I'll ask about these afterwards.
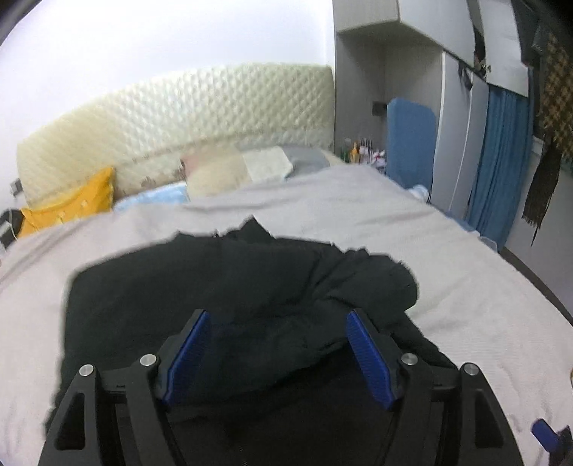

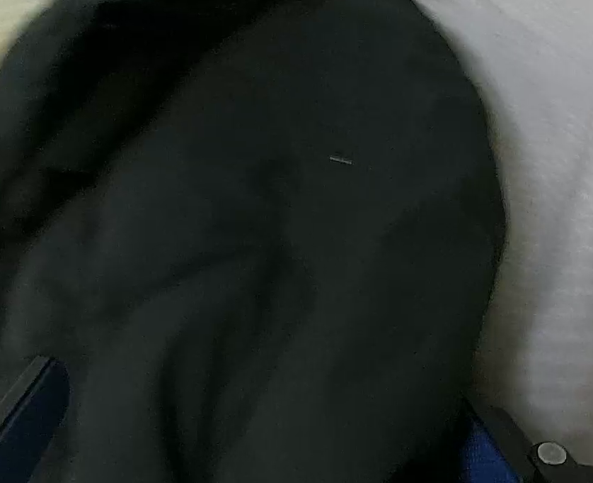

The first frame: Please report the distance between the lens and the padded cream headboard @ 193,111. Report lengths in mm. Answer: 876
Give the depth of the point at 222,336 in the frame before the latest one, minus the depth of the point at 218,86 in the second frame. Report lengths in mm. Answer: -112
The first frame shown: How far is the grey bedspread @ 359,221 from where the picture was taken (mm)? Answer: 580
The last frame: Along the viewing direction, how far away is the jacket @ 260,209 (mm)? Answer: 218
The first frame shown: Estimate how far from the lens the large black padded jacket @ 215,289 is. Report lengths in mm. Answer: 194
